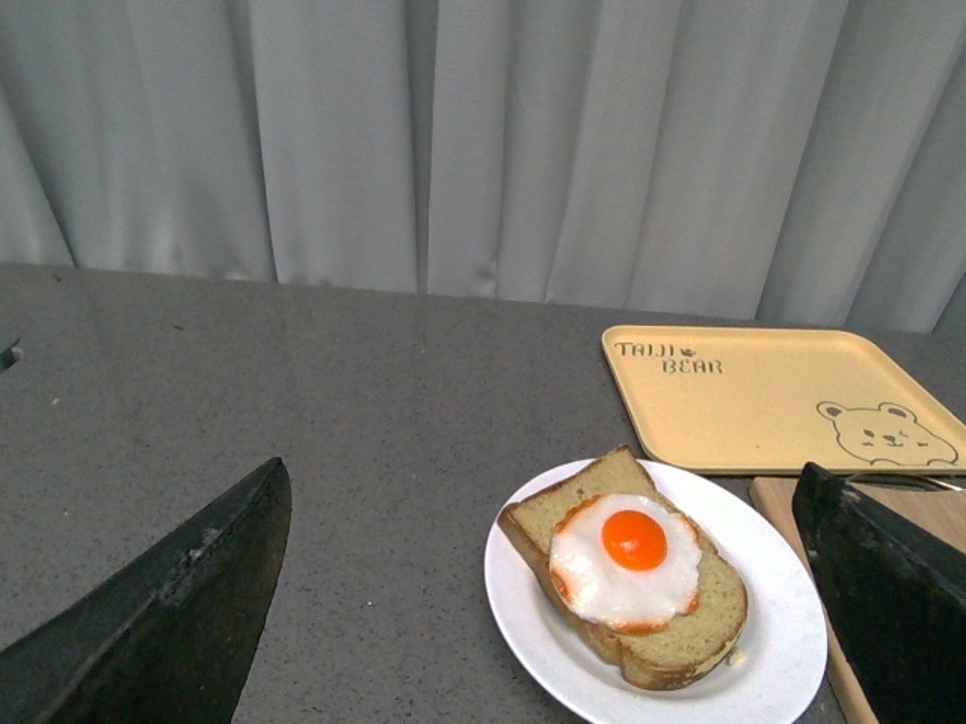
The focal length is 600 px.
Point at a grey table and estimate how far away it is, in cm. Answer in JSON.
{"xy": [304, 392], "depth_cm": 55.9}
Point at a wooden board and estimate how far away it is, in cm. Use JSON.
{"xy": [936, 512], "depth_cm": 46.0}
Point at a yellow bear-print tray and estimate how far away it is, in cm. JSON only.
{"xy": [755, 409], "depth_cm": 57.9}
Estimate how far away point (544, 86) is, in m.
0.60
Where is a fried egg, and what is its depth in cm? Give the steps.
Pixel: (627, 560)
Edges: (550, 564), (698, 564)
Span in pixels = 698 - 550 = 148 px
Real span ≈ 8.6 cm
Depth = focal length × real span / span in pixels = 600 × 8.6 / 148 = 34.9 cm
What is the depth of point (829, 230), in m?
0.67
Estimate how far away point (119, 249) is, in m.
0.75
